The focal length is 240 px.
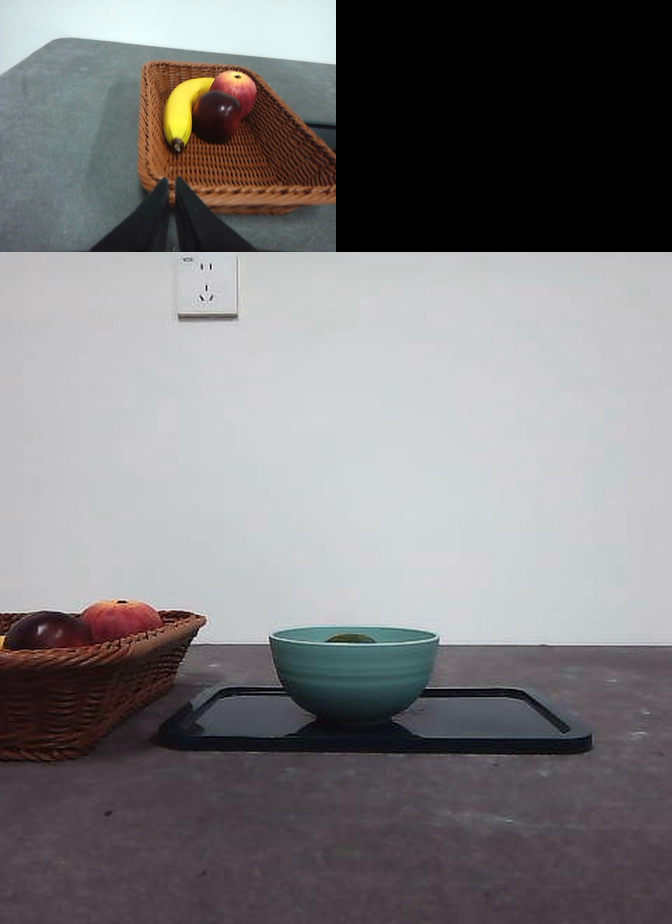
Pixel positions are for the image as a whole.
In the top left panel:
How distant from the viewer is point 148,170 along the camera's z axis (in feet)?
0.630

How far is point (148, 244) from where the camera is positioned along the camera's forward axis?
2.84 inches

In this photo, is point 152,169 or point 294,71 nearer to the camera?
point 152,169

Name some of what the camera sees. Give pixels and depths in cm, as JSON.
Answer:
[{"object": "red-orange fruit", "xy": [237, 86], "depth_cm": 32.9}, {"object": "wicker basket", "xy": [158, 158], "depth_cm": 23.9}, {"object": "banana", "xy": [178, 110], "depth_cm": 30.4}, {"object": "dark maroon fruit", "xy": [216, 116], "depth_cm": 29.1}]

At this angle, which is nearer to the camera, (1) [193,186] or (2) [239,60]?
(1) [193,186]

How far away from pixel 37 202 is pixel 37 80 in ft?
0.934

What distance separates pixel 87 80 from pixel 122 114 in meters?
0.139

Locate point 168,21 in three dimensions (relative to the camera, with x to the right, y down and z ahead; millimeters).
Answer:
(0, -285, 659)

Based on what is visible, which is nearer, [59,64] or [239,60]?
[59,64]

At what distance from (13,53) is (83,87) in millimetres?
404

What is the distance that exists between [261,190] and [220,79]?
0.197 meters

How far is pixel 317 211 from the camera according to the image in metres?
0.255

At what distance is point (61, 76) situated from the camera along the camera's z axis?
18.43 inches

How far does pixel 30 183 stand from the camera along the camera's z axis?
25.1 cm

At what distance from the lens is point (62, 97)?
0.402 meters

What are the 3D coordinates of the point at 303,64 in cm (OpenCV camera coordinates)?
(38.8, -17.8, 69.1)

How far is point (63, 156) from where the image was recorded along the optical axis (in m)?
0.288

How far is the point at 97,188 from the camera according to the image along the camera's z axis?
253 millimetres
